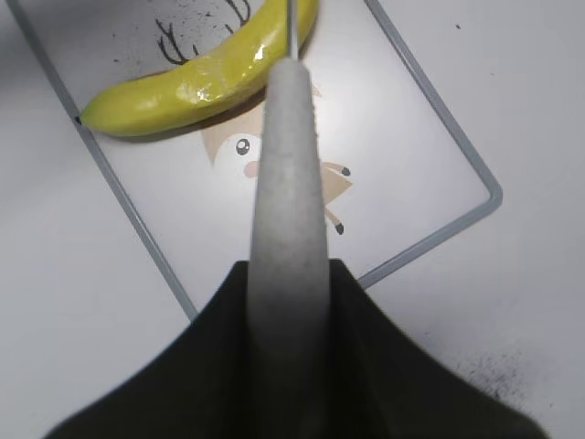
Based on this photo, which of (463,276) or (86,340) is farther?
(86,340)

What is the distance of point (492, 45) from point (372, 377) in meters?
0.290

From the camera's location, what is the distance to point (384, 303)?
1.001 ft

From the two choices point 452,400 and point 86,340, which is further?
point 86,340

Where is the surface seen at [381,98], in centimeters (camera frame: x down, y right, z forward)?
(-7.0, 5.9, 30.2)

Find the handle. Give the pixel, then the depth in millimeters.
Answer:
(288, 175), 104 millimeters

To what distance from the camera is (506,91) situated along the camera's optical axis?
29.7 centimetres

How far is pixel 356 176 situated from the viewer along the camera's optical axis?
30.3cm

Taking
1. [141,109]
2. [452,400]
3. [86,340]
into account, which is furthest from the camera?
[86,340]

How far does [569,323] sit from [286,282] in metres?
0.273

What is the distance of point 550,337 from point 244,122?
24.7 centimetres

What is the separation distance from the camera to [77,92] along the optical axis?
0.330 meters

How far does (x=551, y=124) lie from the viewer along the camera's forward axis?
29.3cm

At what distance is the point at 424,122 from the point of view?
0.299 meters

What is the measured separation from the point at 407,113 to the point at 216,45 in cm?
14.1

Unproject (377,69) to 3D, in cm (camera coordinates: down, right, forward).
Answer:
(-9.0, 5.6, 30.3)

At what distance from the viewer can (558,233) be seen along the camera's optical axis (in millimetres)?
292

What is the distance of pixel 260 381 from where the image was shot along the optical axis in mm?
93
